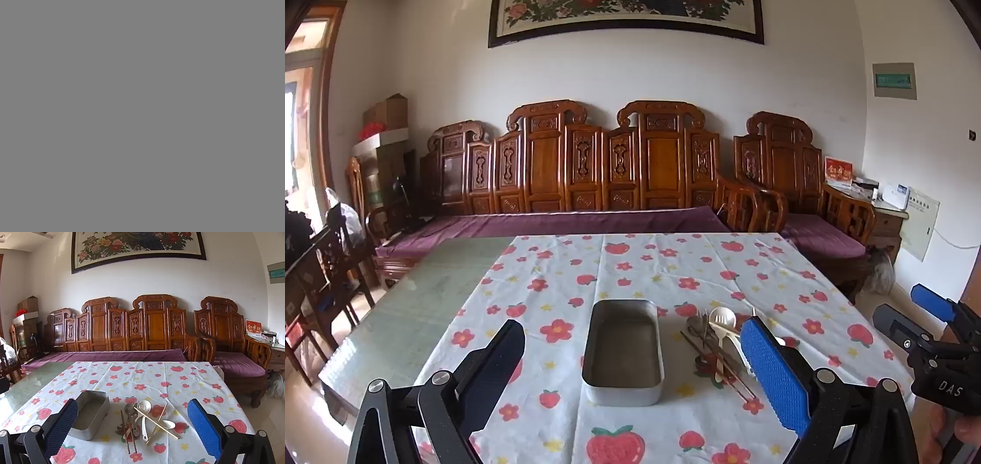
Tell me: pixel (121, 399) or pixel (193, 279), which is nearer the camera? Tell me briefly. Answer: That's pixel (121, 399).
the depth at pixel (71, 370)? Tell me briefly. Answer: I'd say 846 mm.
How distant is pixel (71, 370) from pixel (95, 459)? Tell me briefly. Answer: Just about 714 mm.
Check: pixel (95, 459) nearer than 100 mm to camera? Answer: No
